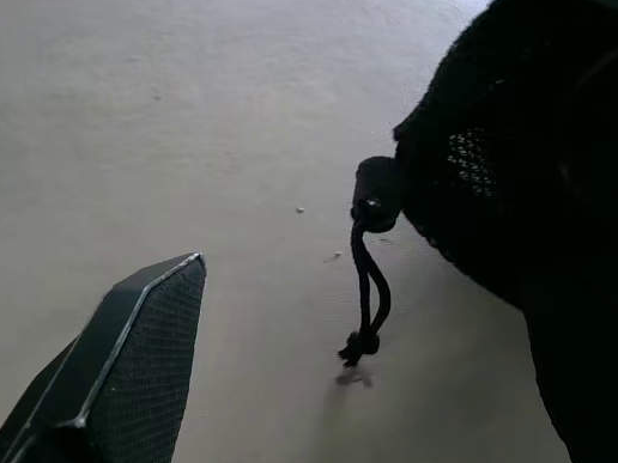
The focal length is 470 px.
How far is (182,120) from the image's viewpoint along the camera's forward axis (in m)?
0.17

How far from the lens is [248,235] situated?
0.14m

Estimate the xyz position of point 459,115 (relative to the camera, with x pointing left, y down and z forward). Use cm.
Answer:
(-3.1, -2.4, 9.6)

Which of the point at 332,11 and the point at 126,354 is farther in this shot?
the point at 332,11

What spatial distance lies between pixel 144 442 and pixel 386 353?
0.203ft

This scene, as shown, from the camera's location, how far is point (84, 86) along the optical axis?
0.19 m

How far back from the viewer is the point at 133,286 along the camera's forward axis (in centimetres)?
7.6

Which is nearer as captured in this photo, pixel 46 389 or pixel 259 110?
pixel 46 389

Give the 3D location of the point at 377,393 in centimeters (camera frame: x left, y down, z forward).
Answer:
(-1.6, 3.7, 10.8)

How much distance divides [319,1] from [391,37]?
0.04m

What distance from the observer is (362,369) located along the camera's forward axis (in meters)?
0.11

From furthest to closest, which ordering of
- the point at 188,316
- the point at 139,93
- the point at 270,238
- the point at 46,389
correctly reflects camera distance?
the point at 139,93 → the point at 270,238 → the point at 188,316 → the point at 46,389

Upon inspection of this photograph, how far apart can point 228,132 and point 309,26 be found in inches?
2.58

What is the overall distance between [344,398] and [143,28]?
7.37 inches

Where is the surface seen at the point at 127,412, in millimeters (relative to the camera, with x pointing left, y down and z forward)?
(25, 25, 64)

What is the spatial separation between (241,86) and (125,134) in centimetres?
4.7

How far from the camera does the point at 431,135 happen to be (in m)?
0.10

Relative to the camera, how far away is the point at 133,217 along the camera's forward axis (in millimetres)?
150

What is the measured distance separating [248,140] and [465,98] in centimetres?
8.8

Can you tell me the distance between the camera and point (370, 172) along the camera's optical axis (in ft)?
0.32

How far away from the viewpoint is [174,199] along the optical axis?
0.500 ft

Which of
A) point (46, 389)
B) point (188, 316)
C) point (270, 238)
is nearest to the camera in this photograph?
point (46, 389)

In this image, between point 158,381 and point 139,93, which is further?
point 139,93
